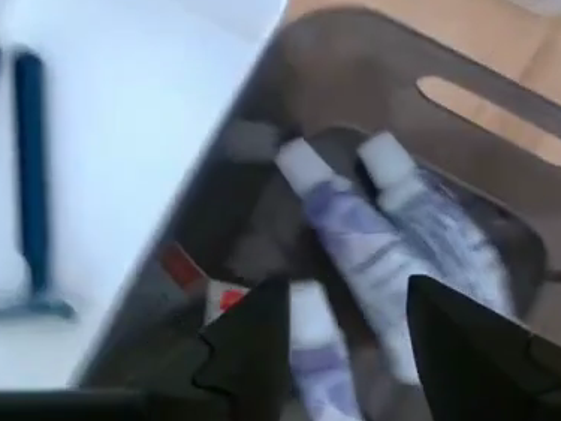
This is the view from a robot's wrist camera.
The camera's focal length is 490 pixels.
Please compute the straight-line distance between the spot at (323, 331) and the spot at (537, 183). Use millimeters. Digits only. 113
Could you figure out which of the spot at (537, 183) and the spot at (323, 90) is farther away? spot at (537, 183)
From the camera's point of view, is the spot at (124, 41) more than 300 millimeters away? No
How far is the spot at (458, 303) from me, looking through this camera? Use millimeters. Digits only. 85
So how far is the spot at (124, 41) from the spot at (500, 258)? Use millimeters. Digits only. 190
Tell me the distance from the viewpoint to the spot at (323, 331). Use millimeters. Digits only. 179
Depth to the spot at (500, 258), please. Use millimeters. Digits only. 201
